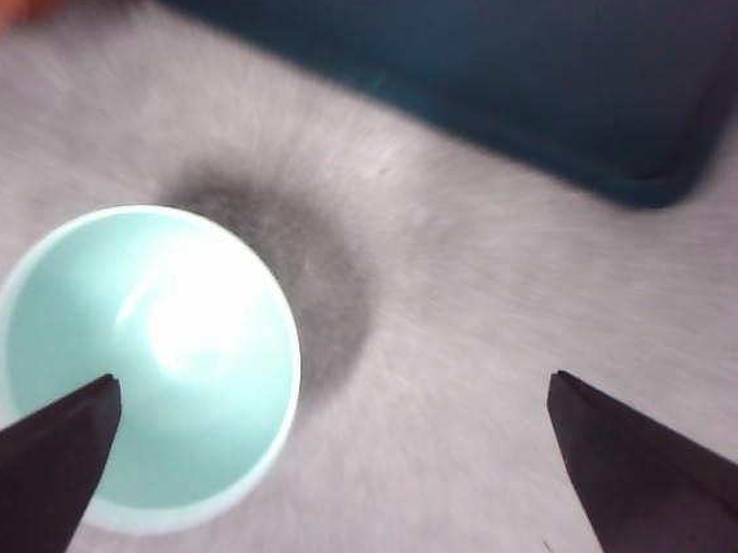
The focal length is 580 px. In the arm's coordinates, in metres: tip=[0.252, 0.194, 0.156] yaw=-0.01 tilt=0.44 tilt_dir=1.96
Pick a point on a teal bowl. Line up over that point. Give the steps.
Teal bowl: pixel (149, 295)
Going straight down, the gripper lands at: (390, 330)
Gap right in the image ≈ -0.102 m
Gap up in the image ≈ 0.015 m
Image right, in the arm's axes = (cos(yaw), sin(yaw)) = (cos(-0.01), sin(-0.01)) = (1.000, -0.010)
Image up, in the arm's axes = (-sin(yaw), cos(yaw)) = (0.010, 1.000)
Move = gap right · image right + gap up · image up = -0.102 · (1.000, -0.010) + 0.015 · (0.010, 1.000) = (-0.102, 0.016) m
Goal = tip + move = (0.252, 0.194) + (-0.102, 0.016) = (0.150, 0.210) m
Distance to move = √((-0.102)² + 0.016²) = 0.103 m
Lined up already (within 0.02 m)? 0.103 ≥ 0.02, so no
